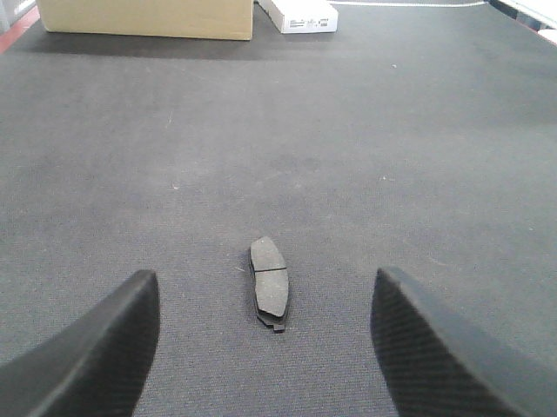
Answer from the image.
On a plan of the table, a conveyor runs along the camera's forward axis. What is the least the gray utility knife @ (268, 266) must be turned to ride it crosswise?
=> approx. 83°
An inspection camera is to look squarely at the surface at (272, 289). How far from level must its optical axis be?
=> approx. 88°
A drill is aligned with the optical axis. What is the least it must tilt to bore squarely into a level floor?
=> approx. 50°
